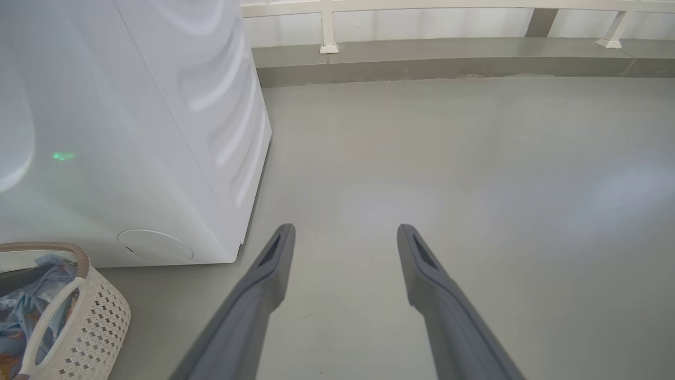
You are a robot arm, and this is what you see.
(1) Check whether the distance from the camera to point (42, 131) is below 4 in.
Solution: nope
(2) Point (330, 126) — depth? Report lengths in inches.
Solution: Depth: 30.6 in.
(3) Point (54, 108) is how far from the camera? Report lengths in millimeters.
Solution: It's roughly 225 mm from the lens.
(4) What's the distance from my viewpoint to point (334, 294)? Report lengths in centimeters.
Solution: Its depth is about 41.7 cm.
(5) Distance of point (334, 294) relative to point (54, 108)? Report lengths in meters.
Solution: Looks like 0.401 m.
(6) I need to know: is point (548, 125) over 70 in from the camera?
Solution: nope
